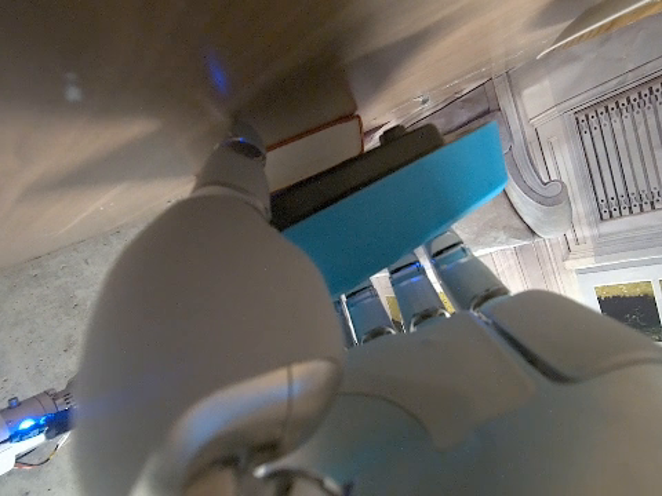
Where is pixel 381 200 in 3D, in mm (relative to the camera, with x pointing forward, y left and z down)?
(98, -16, -14)

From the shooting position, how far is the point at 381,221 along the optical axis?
0.098 m

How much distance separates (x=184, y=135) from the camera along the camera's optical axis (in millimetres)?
127

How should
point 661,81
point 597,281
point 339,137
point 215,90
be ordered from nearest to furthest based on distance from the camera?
point 215,90 < point 339,137 < point 661,81 < point 597,281

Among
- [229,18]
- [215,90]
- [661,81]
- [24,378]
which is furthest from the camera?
[24,378]

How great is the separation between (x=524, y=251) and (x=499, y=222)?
77mm

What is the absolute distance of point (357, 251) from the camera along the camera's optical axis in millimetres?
98

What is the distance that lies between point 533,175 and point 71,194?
0.696 meters

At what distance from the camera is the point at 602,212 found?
55.0 centimetres

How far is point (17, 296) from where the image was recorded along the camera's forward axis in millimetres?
697

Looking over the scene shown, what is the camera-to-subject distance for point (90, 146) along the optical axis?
0.098 meters

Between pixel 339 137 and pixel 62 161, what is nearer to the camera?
pixel 62 161

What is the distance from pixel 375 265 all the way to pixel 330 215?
0.021 metres

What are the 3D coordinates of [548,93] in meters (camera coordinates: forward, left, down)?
(0.543, -0.386, -0.252)

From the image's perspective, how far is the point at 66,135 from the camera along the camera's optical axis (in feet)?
0.273

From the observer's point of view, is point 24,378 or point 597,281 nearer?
point 597,281

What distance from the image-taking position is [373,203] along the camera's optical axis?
0.097 meters

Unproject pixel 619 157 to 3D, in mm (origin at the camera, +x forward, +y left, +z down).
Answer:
(515, -492, -141)

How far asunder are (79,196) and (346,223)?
0.156 meters

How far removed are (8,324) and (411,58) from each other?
94.5cm

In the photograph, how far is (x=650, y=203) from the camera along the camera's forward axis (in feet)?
1.673

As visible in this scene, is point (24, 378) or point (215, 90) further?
point (24, 378)

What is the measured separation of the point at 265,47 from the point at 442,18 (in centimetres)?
7.1
